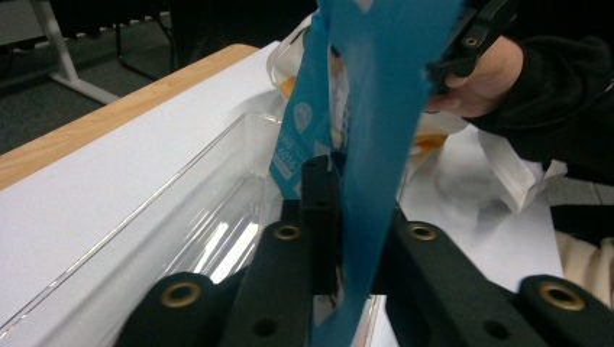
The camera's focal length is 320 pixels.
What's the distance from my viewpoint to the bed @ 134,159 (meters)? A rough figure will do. Not found.
